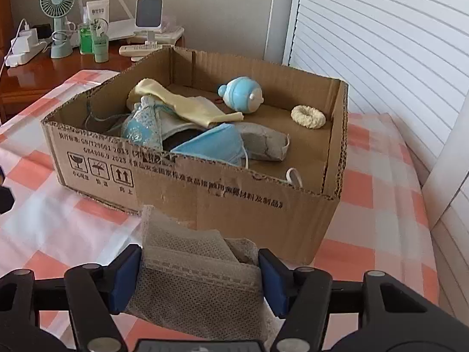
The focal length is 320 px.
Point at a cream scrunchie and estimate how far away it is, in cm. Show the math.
Pixel: (312, 117)
Opposite edges: (291, 111), (325, 122)
Size in pixels = √((325 - 291)² + (122 - 111)²) = 36 px
Physical size ≈ 4.4 cm
Depth = focal length × physical size / size in pixels = 320 × 4.4 / 36 = 39.1 cm
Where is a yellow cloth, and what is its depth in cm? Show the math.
Pixel: (197, 110)
Opposite edges: (132, 90), (240, 120)
Size in pixels = √((240 - 132)² + (120 - 90)²) = 112 px
Physical size ≈ 12.1 cm
Depth = focal length × physical size / size in pixels = 320 × 12.1 / 112 = 34.6 cm
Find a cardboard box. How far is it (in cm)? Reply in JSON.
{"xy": [254, 205], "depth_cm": 21.4}
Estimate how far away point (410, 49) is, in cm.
37.8
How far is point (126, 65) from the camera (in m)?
0.691
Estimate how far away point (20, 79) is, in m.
0.641
